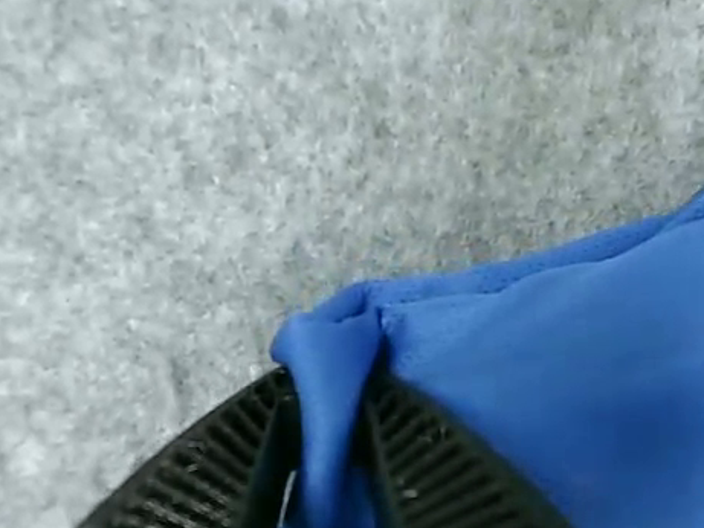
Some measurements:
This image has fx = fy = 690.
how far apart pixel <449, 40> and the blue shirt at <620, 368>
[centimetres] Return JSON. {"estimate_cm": 6.6}
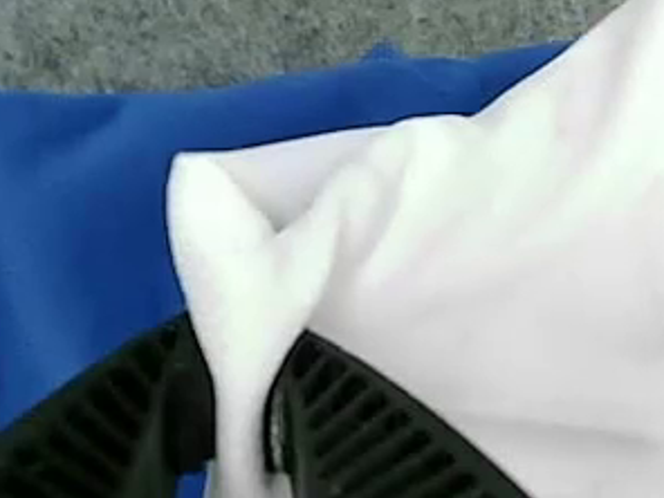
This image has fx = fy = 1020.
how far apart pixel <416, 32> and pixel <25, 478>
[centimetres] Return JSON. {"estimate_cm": 19.7}
